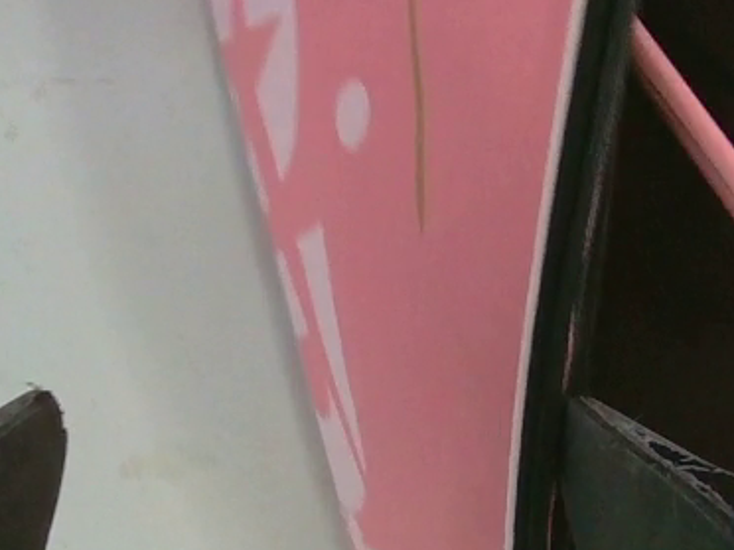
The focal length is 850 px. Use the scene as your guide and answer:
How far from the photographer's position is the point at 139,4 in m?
0.324

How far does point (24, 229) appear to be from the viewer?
0.300m

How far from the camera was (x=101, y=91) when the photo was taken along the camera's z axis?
12.41 inches

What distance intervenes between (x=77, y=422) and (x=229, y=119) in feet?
0.420

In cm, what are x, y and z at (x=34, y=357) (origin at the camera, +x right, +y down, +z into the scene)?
(-11.9, 3.0, 29.5)

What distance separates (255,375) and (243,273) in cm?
3.9

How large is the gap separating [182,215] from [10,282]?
0.067m

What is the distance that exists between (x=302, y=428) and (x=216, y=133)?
118mm

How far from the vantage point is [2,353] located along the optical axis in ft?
0.956

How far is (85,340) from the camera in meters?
0.301

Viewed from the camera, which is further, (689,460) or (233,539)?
(233,539)

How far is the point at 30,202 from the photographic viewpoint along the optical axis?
0.302 metres

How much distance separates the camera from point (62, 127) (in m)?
0.309

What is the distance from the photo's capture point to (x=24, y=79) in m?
0.307

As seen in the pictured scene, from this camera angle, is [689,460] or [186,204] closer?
[689,460]

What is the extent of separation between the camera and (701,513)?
0.308 feet

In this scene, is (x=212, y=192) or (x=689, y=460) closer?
(x=689, y=460)

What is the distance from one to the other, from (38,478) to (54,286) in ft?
0.590

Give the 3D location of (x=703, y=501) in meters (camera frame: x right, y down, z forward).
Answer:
(0.038, 0.026, 0.096)

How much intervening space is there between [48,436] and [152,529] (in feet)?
0.577

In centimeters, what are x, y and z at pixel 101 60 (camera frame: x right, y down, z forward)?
(-10.0, -8.1, 31.7)
